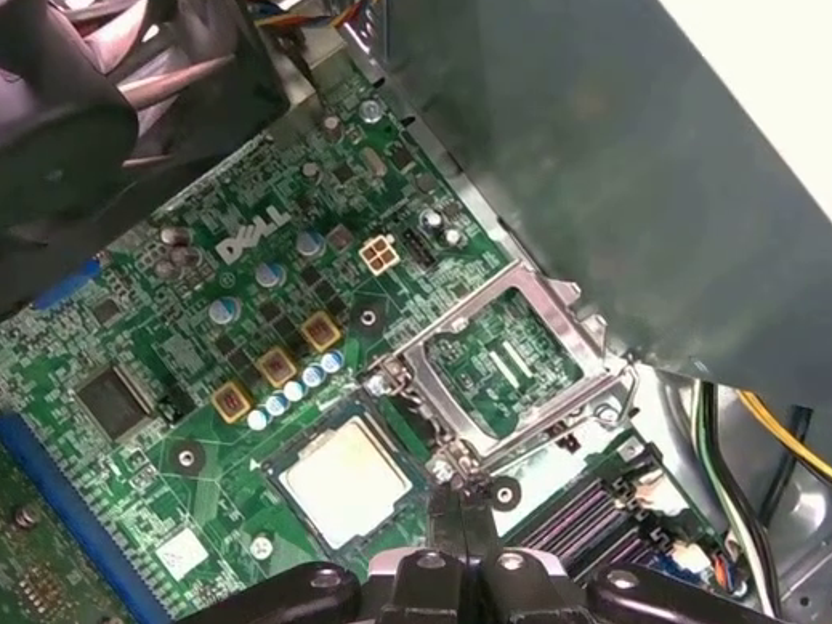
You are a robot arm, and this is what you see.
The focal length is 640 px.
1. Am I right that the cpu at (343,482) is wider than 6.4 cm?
no
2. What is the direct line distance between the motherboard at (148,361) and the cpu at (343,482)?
7.6 cm
